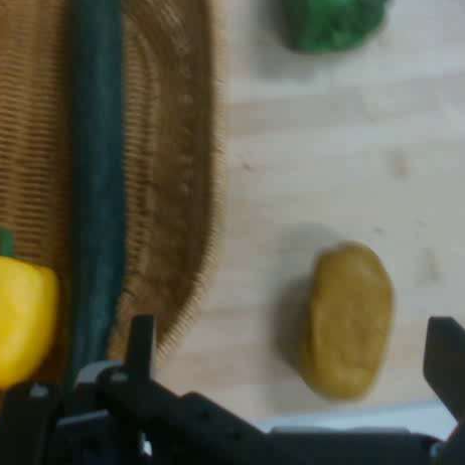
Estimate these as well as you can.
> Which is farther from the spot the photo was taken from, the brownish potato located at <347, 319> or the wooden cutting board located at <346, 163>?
The wooden cutting board
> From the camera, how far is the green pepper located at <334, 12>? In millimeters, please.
398 millimeters
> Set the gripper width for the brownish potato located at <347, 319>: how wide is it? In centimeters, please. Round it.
5 centimeters
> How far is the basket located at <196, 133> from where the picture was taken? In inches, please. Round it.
15 inches
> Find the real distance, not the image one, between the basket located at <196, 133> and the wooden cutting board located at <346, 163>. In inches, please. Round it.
4 inches
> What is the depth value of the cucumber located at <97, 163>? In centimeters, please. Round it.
38 centimeters
